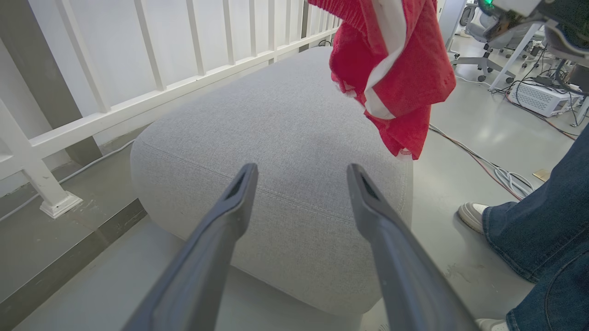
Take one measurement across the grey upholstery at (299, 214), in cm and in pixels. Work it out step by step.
True span ≈ 54.8 cm
Edge pixels: (211, 92), (369, 309)
Span in the image = sqrt((369 - 211)^2 + (309 - 92)^2) = 268 px
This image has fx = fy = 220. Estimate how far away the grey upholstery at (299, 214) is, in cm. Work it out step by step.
Depth = focal length * true span / span in the image = 220 * 54.8 / 268 = 45.0 cm
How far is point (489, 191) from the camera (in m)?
0.87
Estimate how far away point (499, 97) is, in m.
1.91
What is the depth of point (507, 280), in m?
0.57
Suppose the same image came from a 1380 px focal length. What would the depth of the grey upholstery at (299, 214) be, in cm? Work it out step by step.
Depth = focal length * true span / span in the image = 1380 * 54.8 / 268 = 282.2 cm
